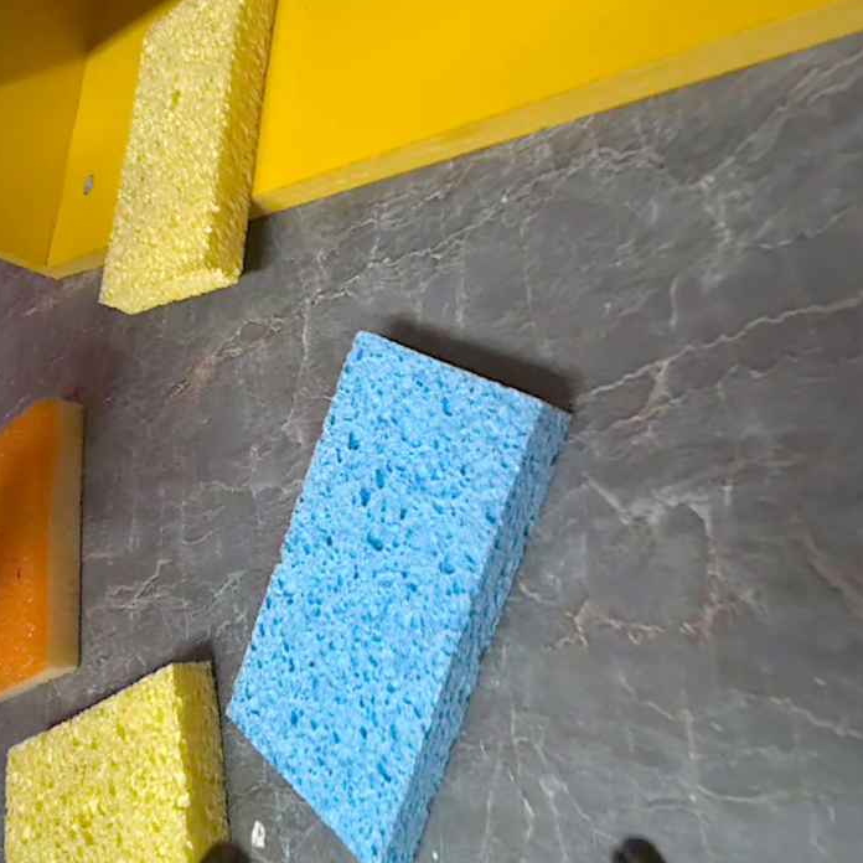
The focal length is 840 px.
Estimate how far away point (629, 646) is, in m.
0.193
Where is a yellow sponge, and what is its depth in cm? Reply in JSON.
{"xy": [120, 780], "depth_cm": 28.7}
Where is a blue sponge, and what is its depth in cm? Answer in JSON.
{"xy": [434, 454], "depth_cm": 22.7}
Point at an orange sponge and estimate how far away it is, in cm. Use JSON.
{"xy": [29, 495], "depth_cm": 37.1}
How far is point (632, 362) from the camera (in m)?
0.208
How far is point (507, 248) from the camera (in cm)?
24.2
